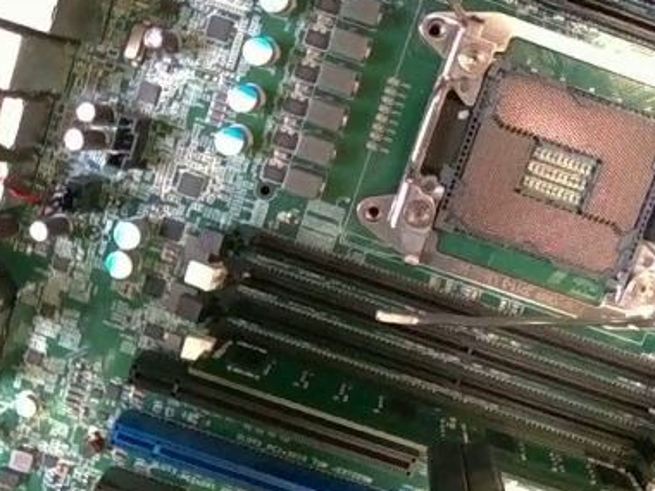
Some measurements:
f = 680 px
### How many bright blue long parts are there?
There is one bright blue long part.

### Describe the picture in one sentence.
A close view of a green computer motherboard with an empty CPU socket, a row of dark memory slots, a blue expansion slot and many small components.

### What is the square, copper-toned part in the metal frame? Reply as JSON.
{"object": "CPU socket"}

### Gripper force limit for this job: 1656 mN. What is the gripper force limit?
1656 mN

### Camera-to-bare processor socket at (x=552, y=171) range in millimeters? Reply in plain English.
I'd estimate 192 mm.

